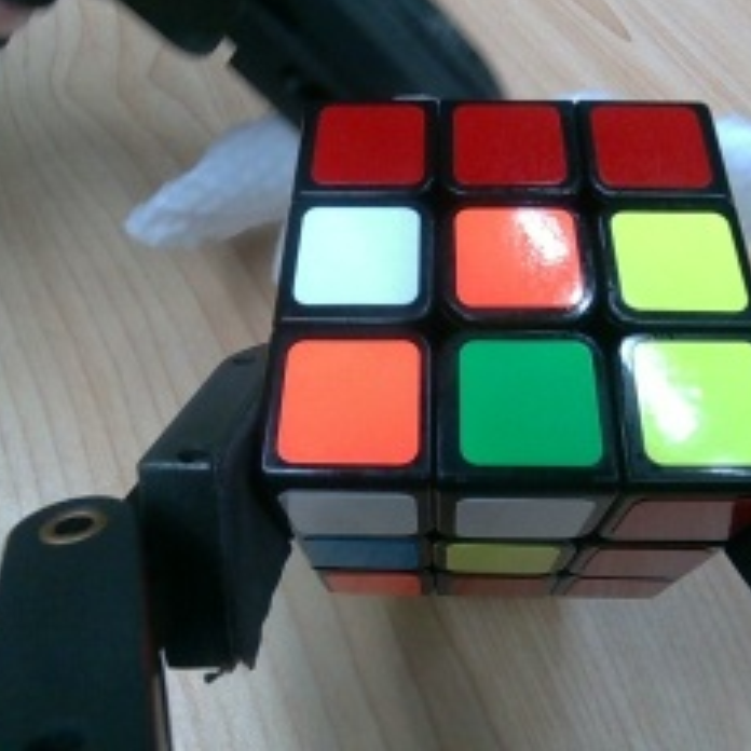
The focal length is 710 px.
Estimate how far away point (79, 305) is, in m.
0.173
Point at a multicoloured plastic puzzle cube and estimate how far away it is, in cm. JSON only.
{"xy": [529, 441], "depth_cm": 6.3}
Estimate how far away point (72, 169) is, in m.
0.197
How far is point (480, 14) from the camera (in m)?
0.252
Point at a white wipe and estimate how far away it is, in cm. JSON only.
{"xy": [228, 199], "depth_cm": 12.8}
